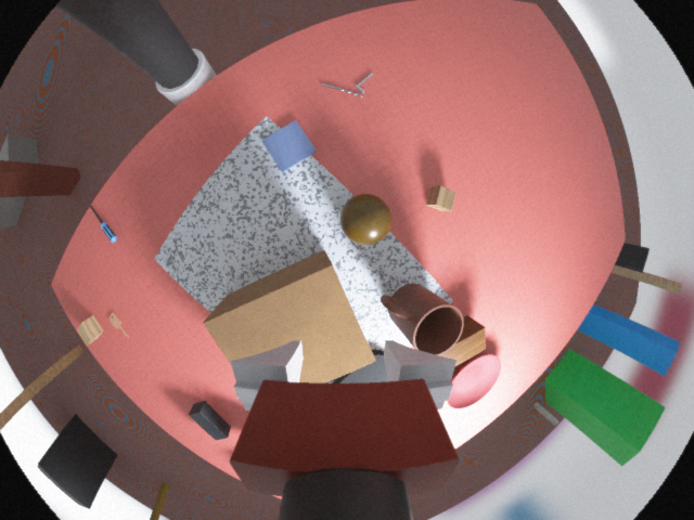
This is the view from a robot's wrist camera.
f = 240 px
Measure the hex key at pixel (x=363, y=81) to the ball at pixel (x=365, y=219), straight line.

Around 22.2 cm

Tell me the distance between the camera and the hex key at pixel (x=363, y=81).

Around 29.2 cm

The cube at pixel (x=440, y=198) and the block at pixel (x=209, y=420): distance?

Around 54.7 cm

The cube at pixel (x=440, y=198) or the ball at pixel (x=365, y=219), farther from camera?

The cube

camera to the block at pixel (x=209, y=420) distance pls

Around 32.4 cm

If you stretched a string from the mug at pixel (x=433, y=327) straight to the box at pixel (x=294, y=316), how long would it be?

Around 22.0 cm

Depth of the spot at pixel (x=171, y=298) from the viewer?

Around 30.7 cm

